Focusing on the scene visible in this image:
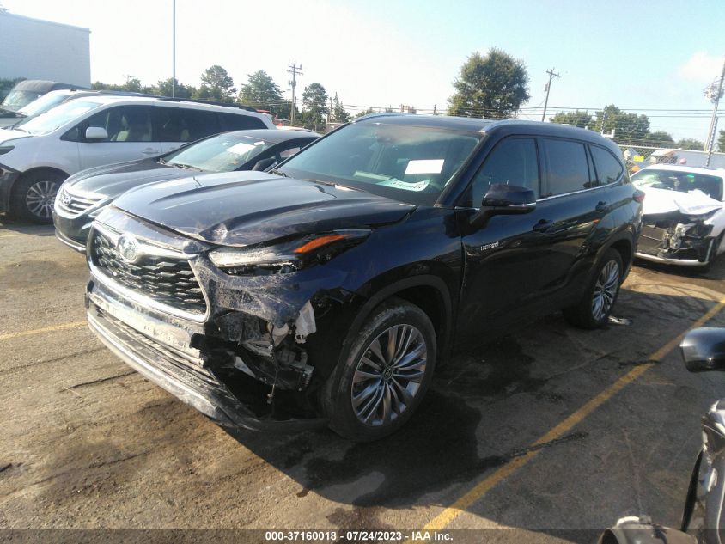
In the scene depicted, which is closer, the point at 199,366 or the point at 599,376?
the point at 199,366

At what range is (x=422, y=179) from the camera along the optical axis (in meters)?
3.54

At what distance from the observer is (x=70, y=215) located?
18.4ft

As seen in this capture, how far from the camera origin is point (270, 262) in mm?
2485

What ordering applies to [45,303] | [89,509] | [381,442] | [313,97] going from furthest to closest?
[313,97] > [45,303] > [381,442] > [89,509]

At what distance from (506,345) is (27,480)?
3.80 meters

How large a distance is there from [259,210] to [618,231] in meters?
3.81

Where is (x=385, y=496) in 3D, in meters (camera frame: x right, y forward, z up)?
(0.12, 2.71, -1.16)

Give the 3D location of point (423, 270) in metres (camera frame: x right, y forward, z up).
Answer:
(0.34, 2.97, 0.01)

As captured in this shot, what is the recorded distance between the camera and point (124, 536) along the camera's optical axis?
2.32 metres

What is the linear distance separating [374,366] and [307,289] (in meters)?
0.70

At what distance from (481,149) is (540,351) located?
7.04ft

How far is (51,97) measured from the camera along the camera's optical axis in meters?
11.6

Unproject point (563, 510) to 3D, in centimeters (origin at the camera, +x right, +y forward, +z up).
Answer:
(105, 272, -125)

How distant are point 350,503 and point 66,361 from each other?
2461mm

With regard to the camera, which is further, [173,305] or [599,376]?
[599,376]

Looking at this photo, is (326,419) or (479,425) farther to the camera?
(479,425)

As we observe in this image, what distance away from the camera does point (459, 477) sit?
292cm

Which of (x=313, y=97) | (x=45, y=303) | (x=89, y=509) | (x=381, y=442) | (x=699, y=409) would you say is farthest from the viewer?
(x=313, y=97)

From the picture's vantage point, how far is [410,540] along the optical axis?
2443 mm

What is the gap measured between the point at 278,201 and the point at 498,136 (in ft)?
5.66

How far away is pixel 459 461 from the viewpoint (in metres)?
3.05

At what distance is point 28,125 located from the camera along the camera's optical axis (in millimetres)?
8863
